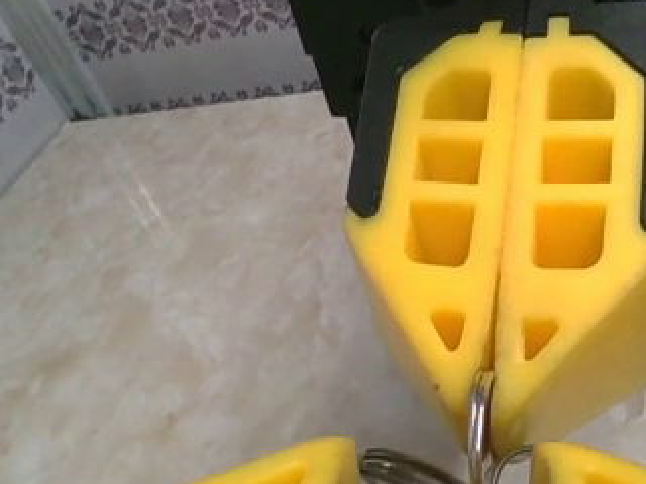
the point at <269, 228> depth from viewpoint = 64.5 centimetres
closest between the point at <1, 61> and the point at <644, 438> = the point at <644, 438>
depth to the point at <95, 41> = 93.8 centimetres
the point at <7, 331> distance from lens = 67.0 centimetres
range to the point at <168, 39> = 90.3 centimetres
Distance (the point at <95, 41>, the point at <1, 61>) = 10.1 centimetres
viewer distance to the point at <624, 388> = 12.2 centimetres
